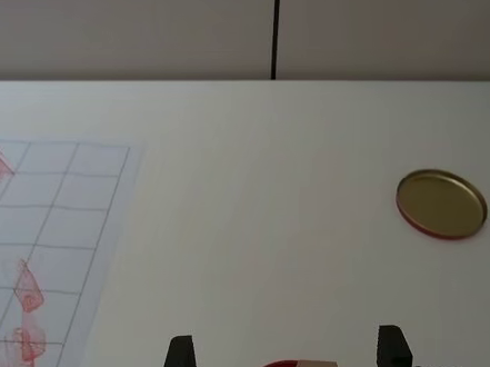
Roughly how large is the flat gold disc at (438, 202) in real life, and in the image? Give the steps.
True size ~ 6.8 cm
Edges: (399, 183), (482, 225)
Size in the image = sqrt((482 - 399)**2 + (225 - 183)**2) = 93 px
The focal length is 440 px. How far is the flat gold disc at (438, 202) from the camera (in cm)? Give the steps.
Depth = focal length * true size / size in the image = 440 * 6.8 / 93 = 32.2 cm
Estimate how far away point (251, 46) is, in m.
0.401
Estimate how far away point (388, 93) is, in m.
0.408
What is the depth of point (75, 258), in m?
0.288
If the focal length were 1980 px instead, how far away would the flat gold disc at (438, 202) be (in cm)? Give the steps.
Depth = focal length * true size / size in the image = 1980 * 6.8 / 93 = 144.8 cm
